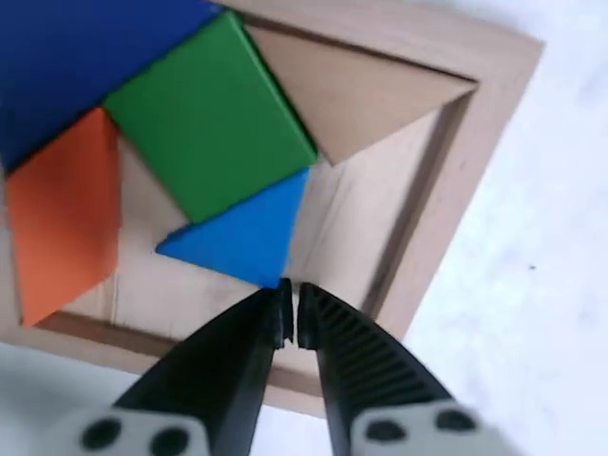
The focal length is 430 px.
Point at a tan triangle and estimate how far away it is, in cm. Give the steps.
Pixel: (351, 90)
Edges: (331, 160), (363, 52)
Size in the image = √((363 − 331)² + (160 − 52)²) = 113 px
Physical size ≈ 2.4 cm
Depth = focal length × physical size / size in the image = 430 × 2.4 / 113 = 9.1 cm
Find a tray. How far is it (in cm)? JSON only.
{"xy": [446, 218], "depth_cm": 10.7}
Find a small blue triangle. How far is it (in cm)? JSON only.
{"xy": [242, 238], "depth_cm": 11.5}
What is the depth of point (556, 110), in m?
0.098
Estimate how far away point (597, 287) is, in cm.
12.1
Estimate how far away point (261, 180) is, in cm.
10.6
